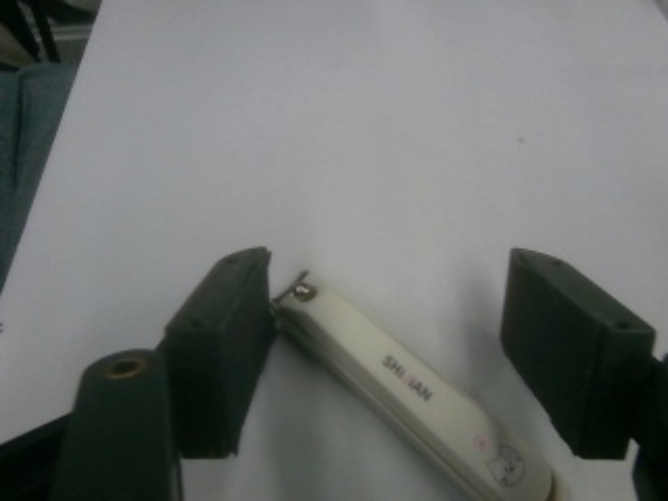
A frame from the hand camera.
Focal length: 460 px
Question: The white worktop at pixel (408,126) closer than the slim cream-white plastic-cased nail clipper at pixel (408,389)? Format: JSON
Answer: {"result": false}

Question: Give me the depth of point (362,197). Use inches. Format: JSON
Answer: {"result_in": 5.2}

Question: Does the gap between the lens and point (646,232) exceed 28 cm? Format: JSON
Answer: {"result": false}

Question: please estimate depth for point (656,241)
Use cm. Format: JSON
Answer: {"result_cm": 12.1}

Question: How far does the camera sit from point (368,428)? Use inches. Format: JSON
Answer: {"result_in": 4.0}

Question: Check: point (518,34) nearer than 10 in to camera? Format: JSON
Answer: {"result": true}

